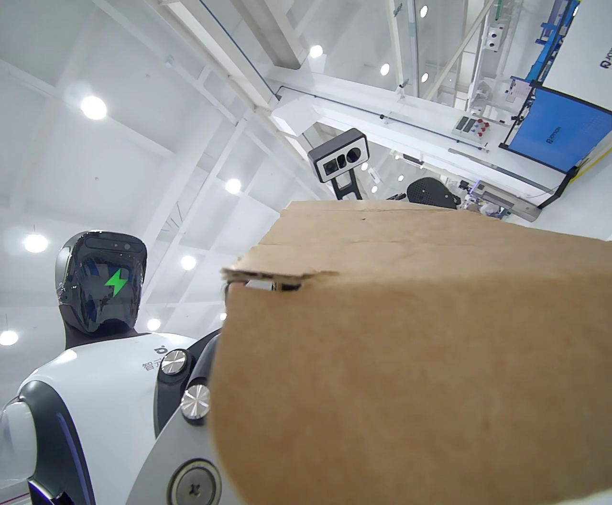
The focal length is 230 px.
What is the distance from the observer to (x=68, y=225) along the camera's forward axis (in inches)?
108.25

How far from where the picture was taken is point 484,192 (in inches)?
127.60

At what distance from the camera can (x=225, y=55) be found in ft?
8.762

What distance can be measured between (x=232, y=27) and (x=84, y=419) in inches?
163.46

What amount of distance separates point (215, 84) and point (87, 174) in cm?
196.5

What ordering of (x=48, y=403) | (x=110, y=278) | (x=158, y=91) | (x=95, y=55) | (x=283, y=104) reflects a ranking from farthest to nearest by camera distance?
(x=283, y=104) > (x=158, y=91) > (x=95, y=55) > (x=110, y=278) > (x=48, y=403)

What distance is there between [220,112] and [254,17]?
127.4 centimetres

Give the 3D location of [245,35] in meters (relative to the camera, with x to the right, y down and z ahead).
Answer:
(-0.589, -3.013, 3.034)

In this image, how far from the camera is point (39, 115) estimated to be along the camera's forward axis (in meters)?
2.145

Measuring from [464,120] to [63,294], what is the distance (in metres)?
4.407

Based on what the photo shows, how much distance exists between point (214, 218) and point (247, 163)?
1068 millimetres

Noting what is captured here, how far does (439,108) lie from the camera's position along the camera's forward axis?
3166 mm

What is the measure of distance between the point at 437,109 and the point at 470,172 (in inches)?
42.28

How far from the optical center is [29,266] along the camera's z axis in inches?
105.86

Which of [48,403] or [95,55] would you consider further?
[95,55]

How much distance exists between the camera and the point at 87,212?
2.813 m

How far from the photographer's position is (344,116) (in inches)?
135.56

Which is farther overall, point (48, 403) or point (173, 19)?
point (173, 19)

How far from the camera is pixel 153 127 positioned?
2.823 m

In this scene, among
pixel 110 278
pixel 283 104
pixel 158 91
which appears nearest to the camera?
pixel 110 278

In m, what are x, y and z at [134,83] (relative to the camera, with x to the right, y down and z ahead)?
(-1.749, -1.903, 2.507)

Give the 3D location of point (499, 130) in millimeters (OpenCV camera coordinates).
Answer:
(2916, -1667, 2867)

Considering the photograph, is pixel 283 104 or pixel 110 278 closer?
pixel 110 278
